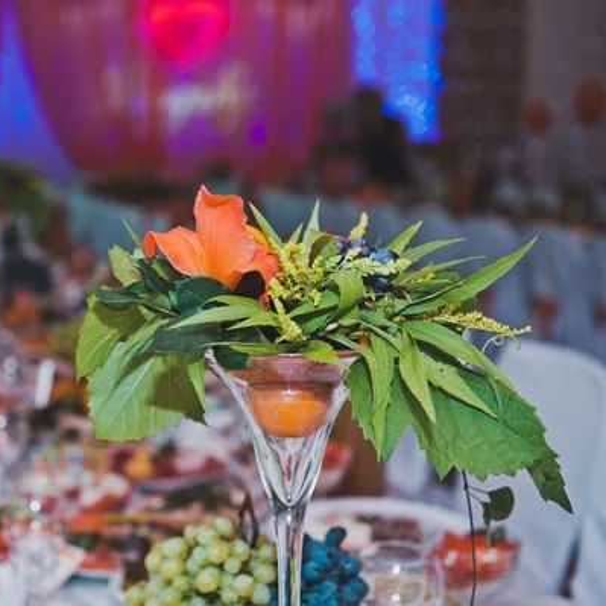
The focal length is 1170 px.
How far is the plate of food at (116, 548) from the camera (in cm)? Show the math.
Edges: (65, 529), (182, 526)
Physical span ~ 15.8 cm
Span in the image = sqrt((182 - 65)**2 + (529 - 526)**2) = 117 px
Depth = focal length * physical span / span in the image = 1170 * 15.8 / 117 = 158.0 cm
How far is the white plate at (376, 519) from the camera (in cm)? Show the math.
Edges: (305, 522), (467, 522)
Physical span ~ 23.1 cm
Span in the image = 467 - 305 = 162 px
Depth = focal length * physical span / span in the image = 1170 * 23.1 / 162 = 166.8 cm
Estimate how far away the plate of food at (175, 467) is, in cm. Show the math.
Edges: (110, 468), (227, 465)
Physical span ~ 19.4 cm
Span in the image = sqrt((227 - 110)**2 + (468 - 465)**2) = 117 px
Depth = focal length * physical span / span in the image = 1170 * 19.4 / 117 = 194.0 cm
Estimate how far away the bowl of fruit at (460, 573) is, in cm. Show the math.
Edges: (433, 549), (520, 549)
Physical span ~ 10.2 cm
Span in the image = 520 - 433 = 87 px
Depth = focal length * physical span / span in the image = 1170 * 10.2 / 87 = 137.2 cm
